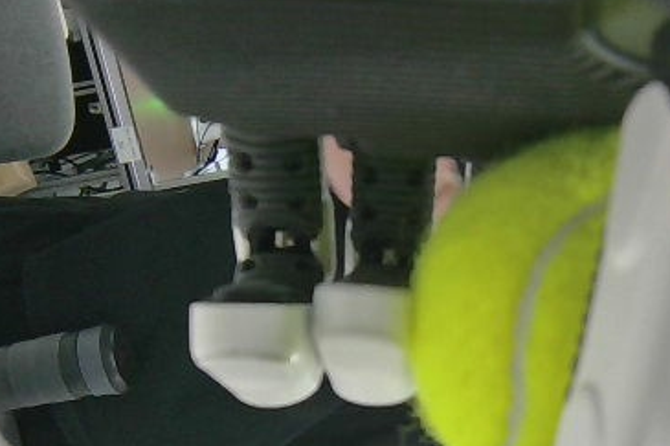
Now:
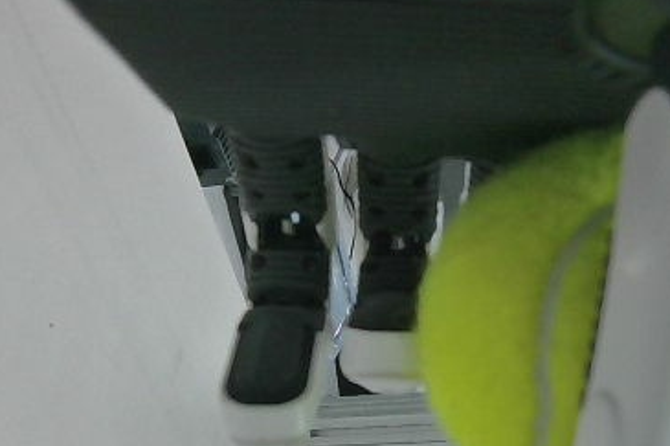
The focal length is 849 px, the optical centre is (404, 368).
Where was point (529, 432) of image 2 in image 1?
moved
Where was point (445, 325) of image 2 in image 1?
moved
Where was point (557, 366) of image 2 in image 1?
moved
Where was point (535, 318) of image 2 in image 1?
moved
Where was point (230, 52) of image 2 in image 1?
on the gripper
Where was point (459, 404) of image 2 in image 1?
moved
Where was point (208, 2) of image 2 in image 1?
on the gripper
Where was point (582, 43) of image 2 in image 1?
on the gripper
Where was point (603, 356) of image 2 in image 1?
moved
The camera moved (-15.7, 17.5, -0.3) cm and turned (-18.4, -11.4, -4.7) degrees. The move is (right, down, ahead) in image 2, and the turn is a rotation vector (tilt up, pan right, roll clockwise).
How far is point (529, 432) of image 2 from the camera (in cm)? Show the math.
Same point in image 1: it moved, so can't triangulate
Depth by eye ≈ 9.5 cm
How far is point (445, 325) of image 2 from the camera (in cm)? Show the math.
Same point in image 1: it moved, so can't triangulate
Depth by eye ≈ 9.8 cm
